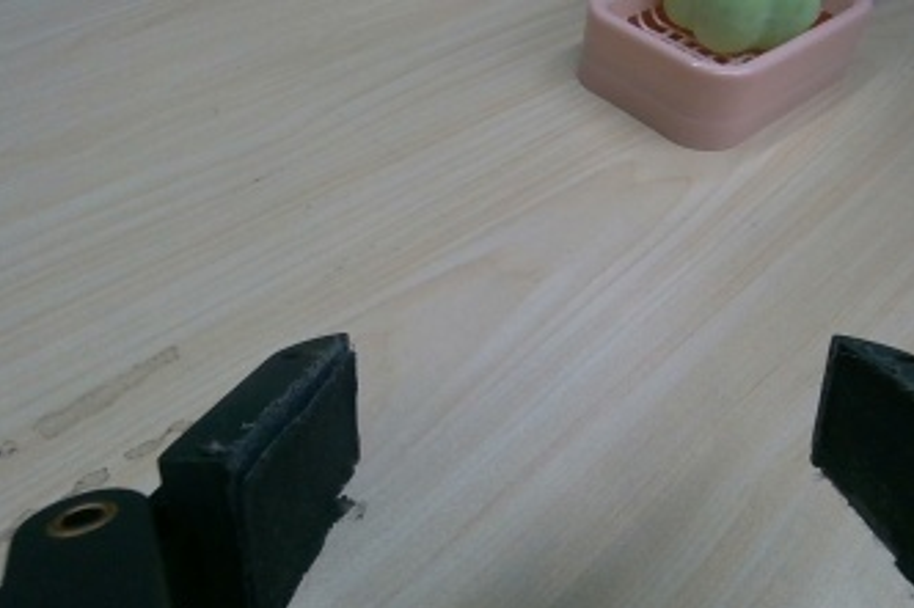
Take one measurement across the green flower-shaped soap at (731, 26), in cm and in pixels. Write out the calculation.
Physical size ~ 5.4 cm
Endpoints: (681, 26), (810, 26)
Size in the image = 810 - 681 = 129 px
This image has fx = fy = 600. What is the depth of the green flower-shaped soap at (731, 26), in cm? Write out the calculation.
Depth = focal length * physical size / size in the image = 600 * 5.4 / 129 = 25.1 cm
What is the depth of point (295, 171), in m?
0.229
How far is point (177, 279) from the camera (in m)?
0.193
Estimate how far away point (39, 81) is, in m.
0.257
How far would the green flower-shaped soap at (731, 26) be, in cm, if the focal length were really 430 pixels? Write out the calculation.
Depth = focal length * physical size / size in the image = 430 * 5.4 / 129 = 18.0 cm
